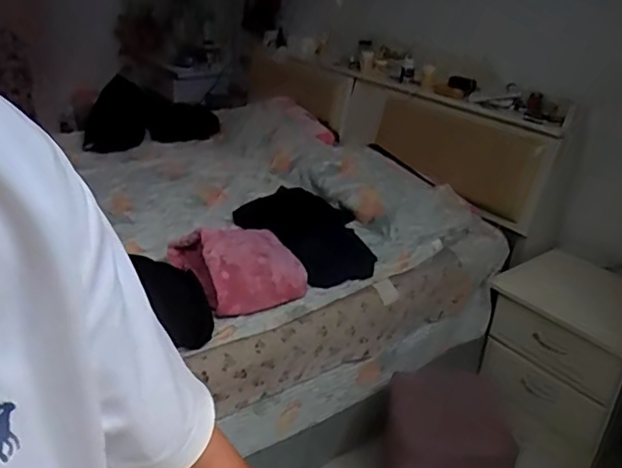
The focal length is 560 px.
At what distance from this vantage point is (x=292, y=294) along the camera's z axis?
4.980 ft

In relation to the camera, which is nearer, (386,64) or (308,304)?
(308,304)

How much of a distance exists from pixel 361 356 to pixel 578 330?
2.275 feet

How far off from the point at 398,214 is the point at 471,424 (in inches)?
29.14

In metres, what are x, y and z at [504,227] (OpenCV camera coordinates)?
(0.726, -0.024, 2.115)

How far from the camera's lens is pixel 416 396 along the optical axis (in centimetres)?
155.6

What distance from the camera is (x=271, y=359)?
1391mm

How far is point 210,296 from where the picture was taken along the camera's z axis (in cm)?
142.0

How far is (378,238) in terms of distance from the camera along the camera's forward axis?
1895 millimetres

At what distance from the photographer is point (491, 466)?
4.668ft

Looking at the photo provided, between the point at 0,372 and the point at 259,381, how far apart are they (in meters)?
1.16

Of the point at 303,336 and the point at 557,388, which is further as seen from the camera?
the point at 557,388

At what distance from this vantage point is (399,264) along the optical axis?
171.7 centimetres

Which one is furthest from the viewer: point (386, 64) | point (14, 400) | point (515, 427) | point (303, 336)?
point (386, 64)

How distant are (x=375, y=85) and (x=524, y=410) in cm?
162.2

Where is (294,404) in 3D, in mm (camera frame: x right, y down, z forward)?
(-45, 472, 1566)

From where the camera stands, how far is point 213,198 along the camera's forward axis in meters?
2.12

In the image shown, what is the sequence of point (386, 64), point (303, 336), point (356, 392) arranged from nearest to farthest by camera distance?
point (303, 336) → point (356, 392) → point (386, 64)

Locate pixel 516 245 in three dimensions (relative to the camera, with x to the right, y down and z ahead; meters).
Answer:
(0.778, 0.044, 2.134)

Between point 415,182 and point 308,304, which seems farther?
point 415,182

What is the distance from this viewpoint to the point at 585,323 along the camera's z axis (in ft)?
5.73

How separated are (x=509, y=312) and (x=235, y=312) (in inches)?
38.93

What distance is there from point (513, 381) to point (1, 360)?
1.92 meters
